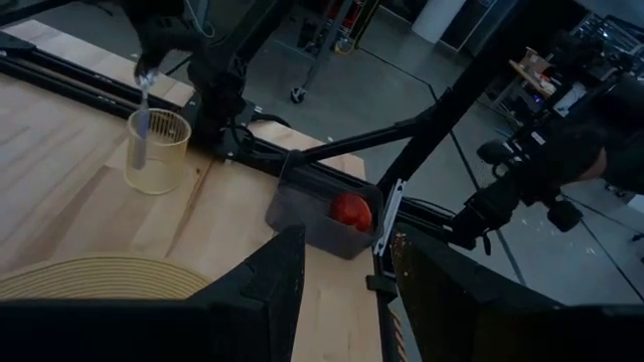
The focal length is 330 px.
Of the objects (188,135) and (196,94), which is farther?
(196,94)

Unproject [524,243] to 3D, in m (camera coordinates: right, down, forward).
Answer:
(1.667, 0.497, 2.686)

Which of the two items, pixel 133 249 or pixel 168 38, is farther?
pixel 133 249

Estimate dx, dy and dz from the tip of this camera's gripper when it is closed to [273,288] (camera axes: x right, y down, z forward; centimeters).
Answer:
(-2.0, 0.1, -4.6)

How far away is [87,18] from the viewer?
2.210m

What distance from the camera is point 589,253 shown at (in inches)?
123.28

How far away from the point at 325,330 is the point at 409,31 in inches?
245.14

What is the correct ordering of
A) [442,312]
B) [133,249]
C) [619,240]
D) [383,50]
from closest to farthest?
[442,312], [133,249], [619,240], [383,50]

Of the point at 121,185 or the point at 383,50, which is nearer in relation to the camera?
the point at 121,185

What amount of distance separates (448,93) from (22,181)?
2.025 feet

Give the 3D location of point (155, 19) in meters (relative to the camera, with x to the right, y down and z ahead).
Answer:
(-0.194, -0.189, 0.371)

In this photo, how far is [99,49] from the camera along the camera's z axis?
2.197 ft

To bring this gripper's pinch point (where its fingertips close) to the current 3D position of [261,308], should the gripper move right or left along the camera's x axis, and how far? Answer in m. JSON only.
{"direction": "left", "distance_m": 0.021}

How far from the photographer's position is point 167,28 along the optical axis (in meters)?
0.372

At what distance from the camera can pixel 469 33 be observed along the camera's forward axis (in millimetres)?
5451

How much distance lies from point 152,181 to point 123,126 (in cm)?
15.0

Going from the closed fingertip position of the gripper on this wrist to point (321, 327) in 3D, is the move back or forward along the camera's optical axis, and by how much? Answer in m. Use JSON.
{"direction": "forward", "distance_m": 0.358}

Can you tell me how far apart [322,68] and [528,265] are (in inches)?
99.94

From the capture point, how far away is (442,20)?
529.9 centimetres

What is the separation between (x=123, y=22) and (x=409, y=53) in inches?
155.64

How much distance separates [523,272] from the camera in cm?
238.7

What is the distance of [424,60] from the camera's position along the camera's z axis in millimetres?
5072

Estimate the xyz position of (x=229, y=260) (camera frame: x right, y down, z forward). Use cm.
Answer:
(-13.8, 11.2, 47.6)

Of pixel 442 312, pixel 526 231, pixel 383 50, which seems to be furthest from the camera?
pixel 383 50

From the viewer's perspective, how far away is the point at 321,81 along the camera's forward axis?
3082 millimetres

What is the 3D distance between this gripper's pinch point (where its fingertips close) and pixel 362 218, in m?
0.462

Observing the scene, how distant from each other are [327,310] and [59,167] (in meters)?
0.435
